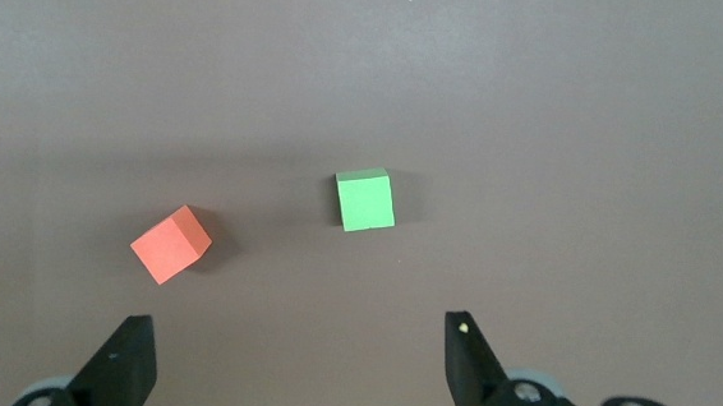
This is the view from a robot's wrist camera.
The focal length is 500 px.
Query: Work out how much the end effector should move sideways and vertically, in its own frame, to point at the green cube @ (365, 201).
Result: It's 5.1 cm right and 5.6 cm down.
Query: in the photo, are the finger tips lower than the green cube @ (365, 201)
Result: Yes.
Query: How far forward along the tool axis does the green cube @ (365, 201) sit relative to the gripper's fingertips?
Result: Something like 39.5 cm.
